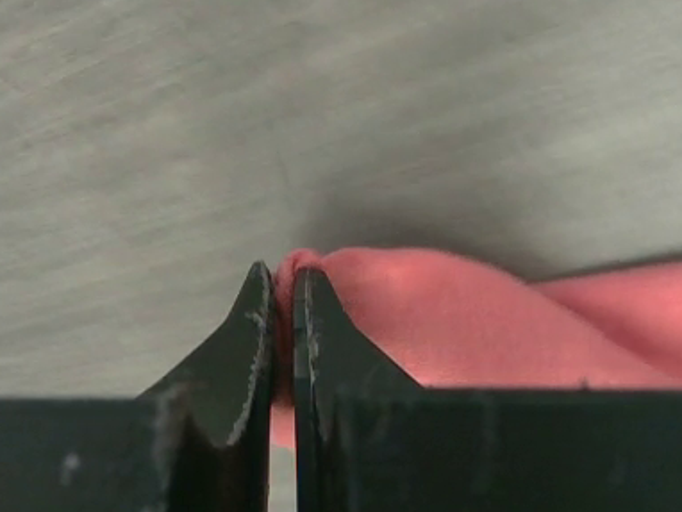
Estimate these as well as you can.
The distance from the camera to pixel x=579, y=170 comes out to 6.2 inches.
The distance from the camera to pixel x=25, y=209 comes out to 8.2 inches.
The distance from the camera to pixel x=191, y=297 comes out to 7.8 inches.
The distance from the camera to pixel x=8, y=173 comes out to 8.1 inches.
The distance from the camera to pixel x=547, y=248 comes out to 6.5 inches.
The distance from the camera to pixel x=272, y=100 comes out to 6.9 inches.
Pixel x=579, y=170 lies at a distance from pixel x=272, y=100 of about 3.0 inches.
